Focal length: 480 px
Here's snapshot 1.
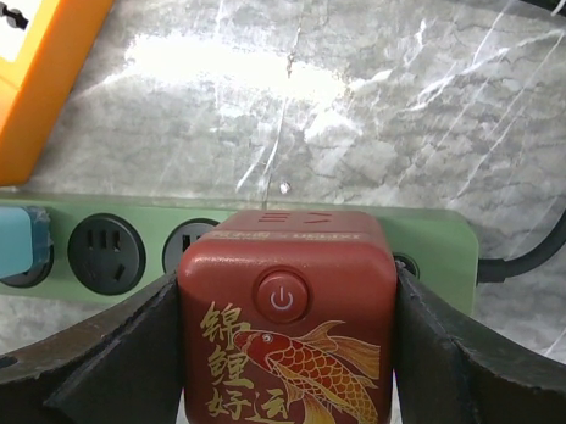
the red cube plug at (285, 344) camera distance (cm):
12.0
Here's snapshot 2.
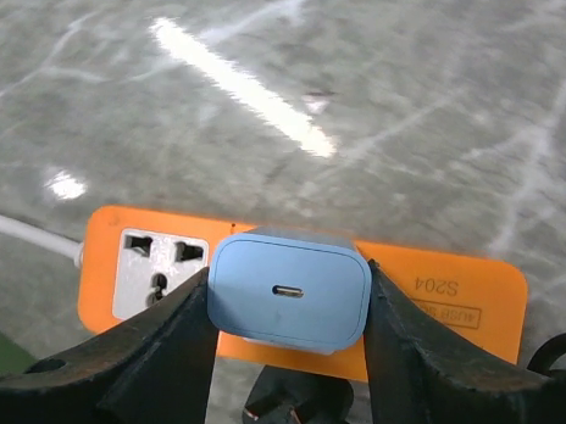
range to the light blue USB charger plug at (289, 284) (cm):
12.7
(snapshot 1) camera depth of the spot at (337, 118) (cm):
21.4
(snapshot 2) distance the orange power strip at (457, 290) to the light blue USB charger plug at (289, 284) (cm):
6.9
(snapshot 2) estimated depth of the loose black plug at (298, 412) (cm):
16.7
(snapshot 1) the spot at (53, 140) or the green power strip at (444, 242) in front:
green power strip at (444, 242)
